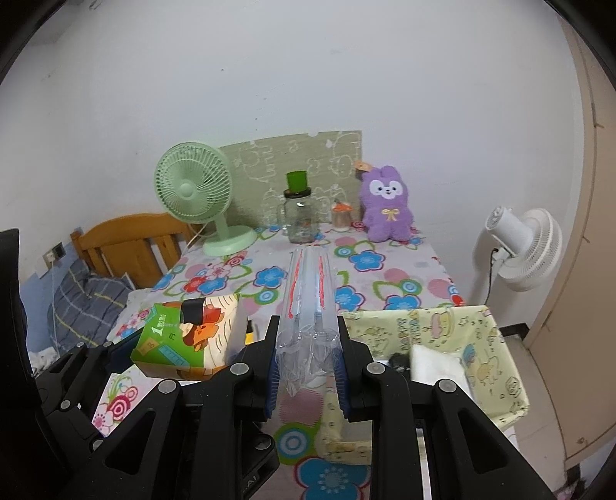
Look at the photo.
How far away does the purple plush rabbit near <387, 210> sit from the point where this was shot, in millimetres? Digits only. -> 572
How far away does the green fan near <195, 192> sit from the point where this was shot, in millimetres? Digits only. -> 495
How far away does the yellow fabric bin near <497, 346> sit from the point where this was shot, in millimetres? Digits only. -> 187
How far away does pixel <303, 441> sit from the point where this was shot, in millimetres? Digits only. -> 220
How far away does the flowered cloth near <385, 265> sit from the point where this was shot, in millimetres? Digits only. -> 505
